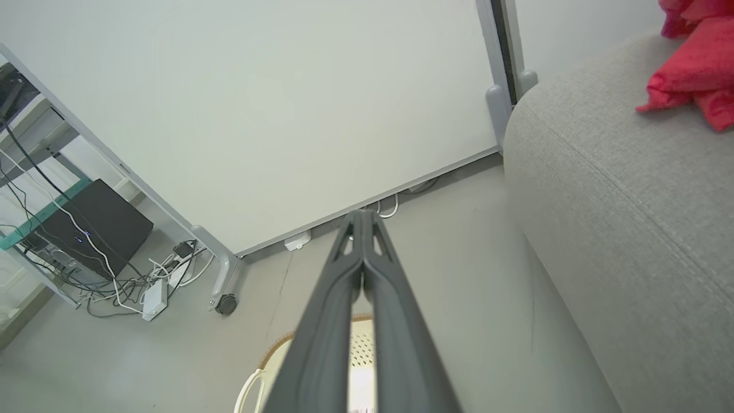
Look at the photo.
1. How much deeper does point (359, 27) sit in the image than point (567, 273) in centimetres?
27 centimetres
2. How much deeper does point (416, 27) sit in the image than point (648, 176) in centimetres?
38 centimetres
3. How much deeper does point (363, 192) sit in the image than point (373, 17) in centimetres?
27 centimetres
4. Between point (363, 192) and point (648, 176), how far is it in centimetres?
67 centimetres
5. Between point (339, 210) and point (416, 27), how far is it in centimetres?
53 centimetres
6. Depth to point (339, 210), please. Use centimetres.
88 centimetres
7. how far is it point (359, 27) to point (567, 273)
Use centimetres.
58 centimetres
